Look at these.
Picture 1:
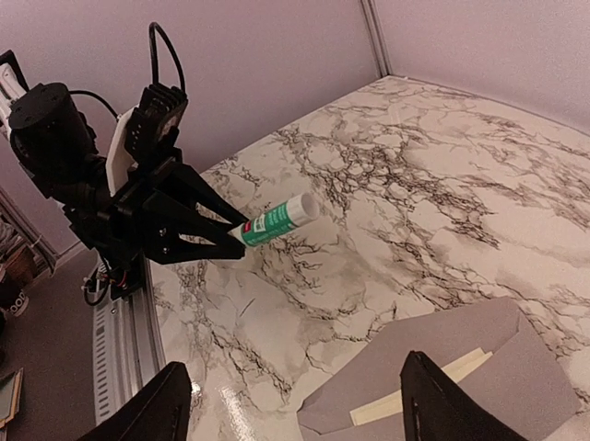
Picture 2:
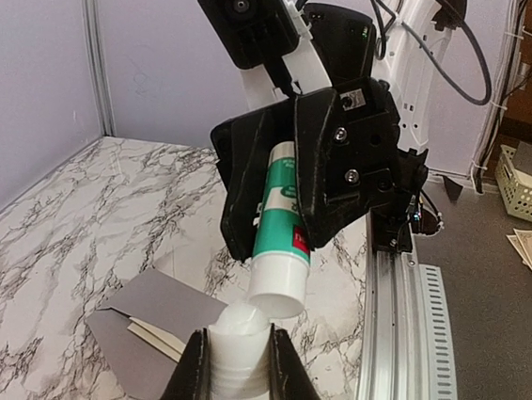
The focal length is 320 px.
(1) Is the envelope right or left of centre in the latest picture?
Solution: Left.
